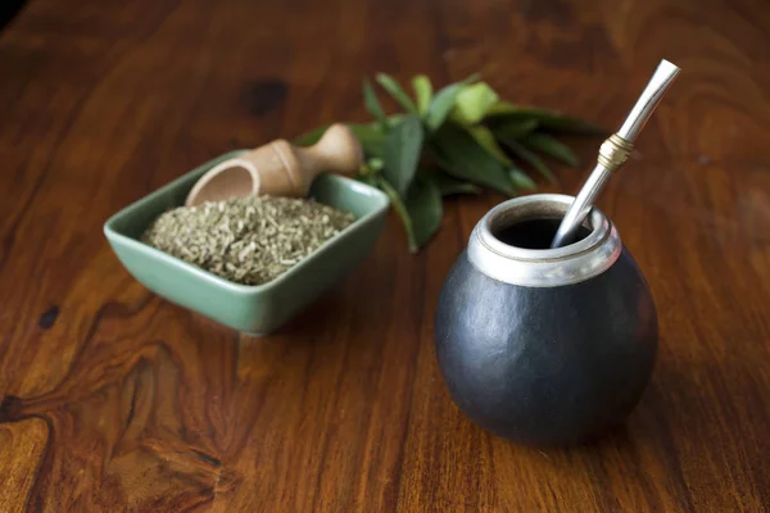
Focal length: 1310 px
Prompt: how long the bowl rim is in cm?
Response: 13.2 cm.

Prompt: Grasp planning: width of the wooden scoop in cm?
Response: 2.8 cm.

Prompt: For my lab report, what is the width of the green ceramic bowl at <240, 296> in cm?
Response: 11.6 cm.

Prompt: Whats the length of the wooden scoop
I need it in cm.
Response: 9.0 cm.

Prompt: How wide must the gripper open to fit around the metal bombilla straw in cm?
Response: 1.1 cm.

Prompt: How much jaw opening does the dark ceramic gourd cup require in cm?
Response: 8.6 cm.

